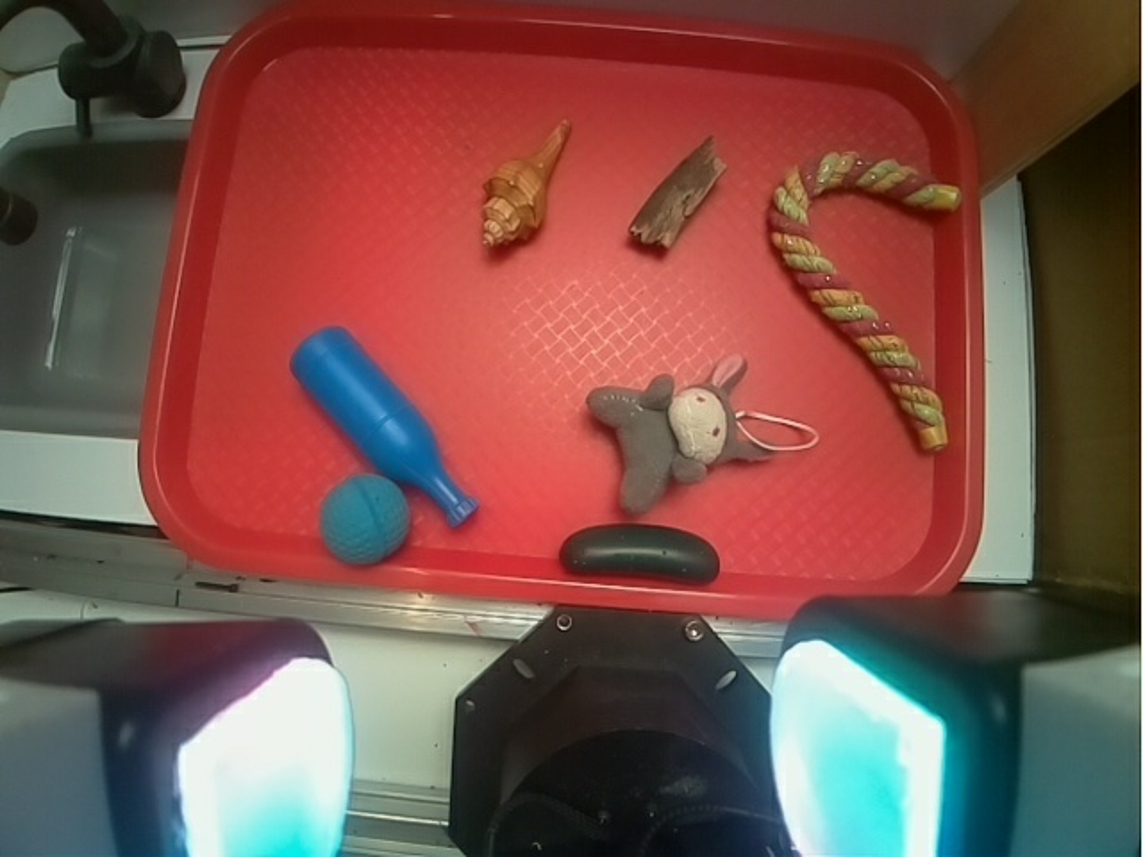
Input: In image pixels, stepping by dx = x of the wood chip seen at (677, 191) minus x of the blue bottle seen at (381, 420) moves you which way, right or left?
Output: Right
Input: If you walked around to the far side and faced the camera, would the grey plush toy be on your left or right relative to the blue ball?
Output: Left
Input: Suppose a straight sweep across the picture passes the wood chip seen at (677, 191) and then the blue bottle seen at (381, 420). Does it end on the right or left side?
Output: Left
Input: Should a person facing the camera turn right to look at the blue ball?
Output: Yes
Input: Looking at a transparency of this image from the side where it reads correctly, is the red tray seen at (197, 302) to the left or right?
Output: Left
